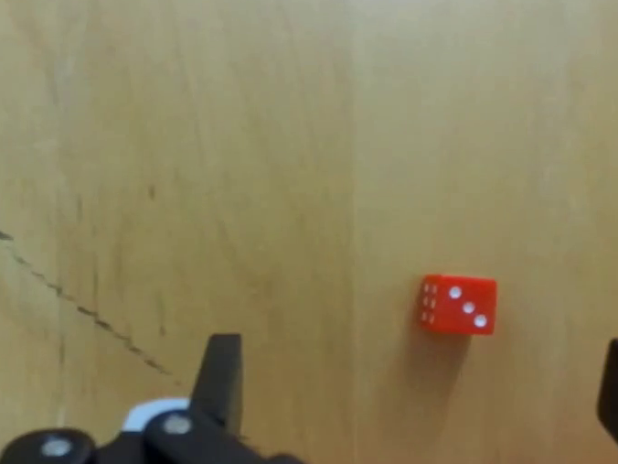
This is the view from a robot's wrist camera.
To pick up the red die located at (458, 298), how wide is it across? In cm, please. 2.0 centimeters
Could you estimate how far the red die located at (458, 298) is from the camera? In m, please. 0.175 meters
